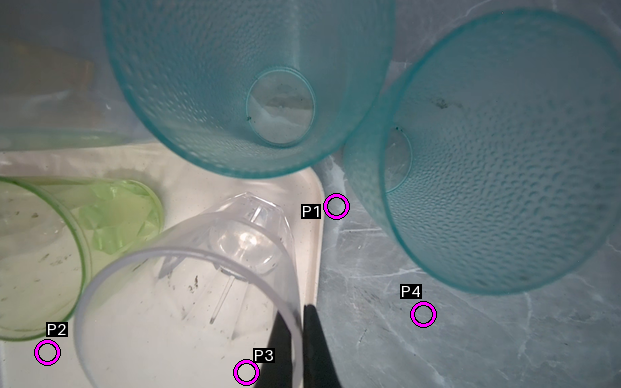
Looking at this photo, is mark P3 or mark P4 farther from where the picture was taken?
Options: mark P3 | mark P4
mark P4
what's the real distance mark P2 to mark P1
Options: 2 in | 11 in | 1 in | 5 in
11 in
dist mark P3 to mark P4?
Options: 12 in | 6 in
6 in
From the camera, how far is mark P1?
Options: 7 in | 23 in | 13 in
7 in
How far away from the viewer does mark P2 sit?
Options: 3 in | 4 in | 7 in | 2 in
7 in
